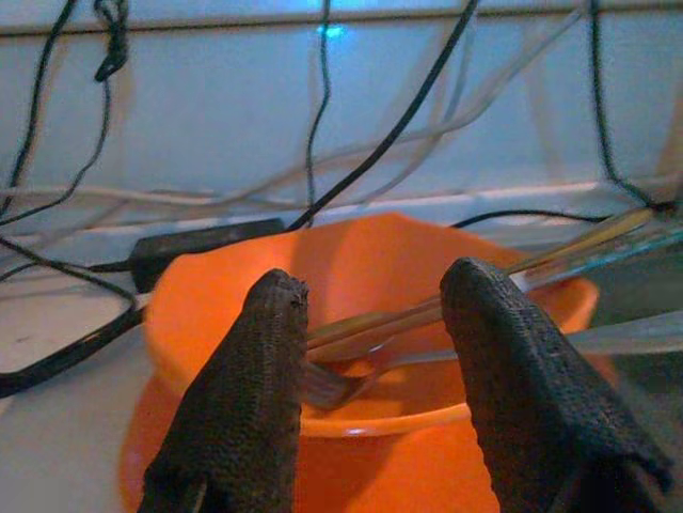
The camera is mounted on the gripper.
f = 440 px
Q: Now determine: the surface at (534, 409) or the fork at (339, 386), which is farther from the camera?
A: The fork at (339, 386)
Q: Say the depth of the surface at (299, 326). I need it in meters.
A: 0.090 meters
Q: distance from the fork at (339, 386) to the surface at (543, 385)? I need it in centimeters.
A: 16.2 centimeters
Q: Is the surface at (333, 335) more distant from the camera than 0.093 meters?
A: Yes
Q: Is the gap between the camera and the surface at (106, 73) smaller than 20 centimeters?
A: No
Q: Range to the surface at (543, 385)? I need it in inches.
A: 2.4 inches
